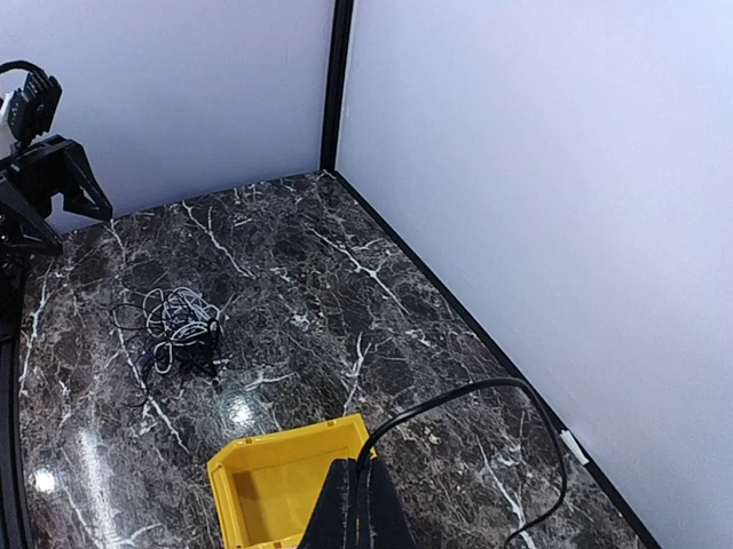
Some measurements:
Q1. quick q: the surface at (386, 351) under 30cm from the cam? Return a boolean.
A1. false

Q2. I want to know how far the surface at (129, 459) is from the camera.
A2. approximately 39.3cm

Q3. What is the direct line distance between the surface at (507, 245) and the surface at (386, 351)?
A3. approximately 23.8cm

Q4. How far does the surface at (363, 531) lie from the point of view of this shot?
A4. approximately 6.7cm

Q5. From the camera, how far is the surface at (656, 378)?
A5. approximately 36.9cm

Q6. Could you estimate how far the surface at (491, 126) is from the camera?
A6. approximately 51.1cm

